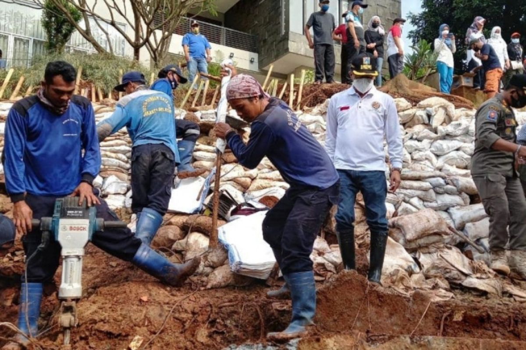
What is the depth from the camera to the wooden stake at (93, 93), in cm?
984.4
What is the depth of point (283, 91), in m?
10.48
